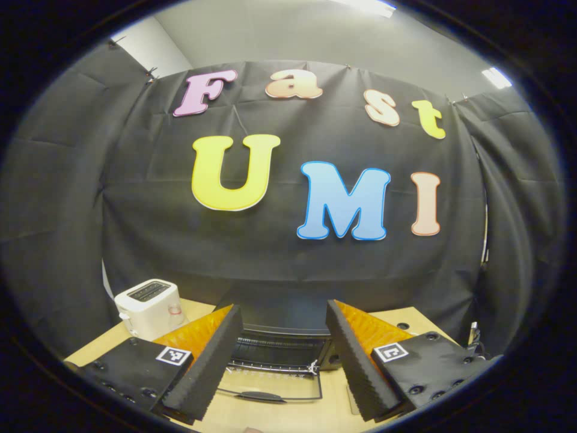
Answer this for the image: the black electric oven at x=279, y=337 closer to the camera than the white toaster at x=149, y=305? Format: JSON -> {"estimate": true}
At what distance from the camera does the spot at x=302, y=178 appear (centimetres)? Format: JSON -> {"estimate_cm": 67.8}
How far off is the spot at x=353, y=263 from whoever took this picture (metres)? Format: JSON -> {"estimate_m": 0.684}
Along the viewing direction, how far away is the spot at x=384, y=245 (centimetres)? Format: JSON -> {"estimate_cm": 68.2}
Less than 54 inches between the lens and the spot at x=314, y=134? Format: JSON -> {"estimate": true}
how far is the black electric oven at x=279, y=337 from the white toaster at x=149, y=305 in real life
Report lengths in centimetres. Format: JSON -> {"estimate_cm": 36.6}
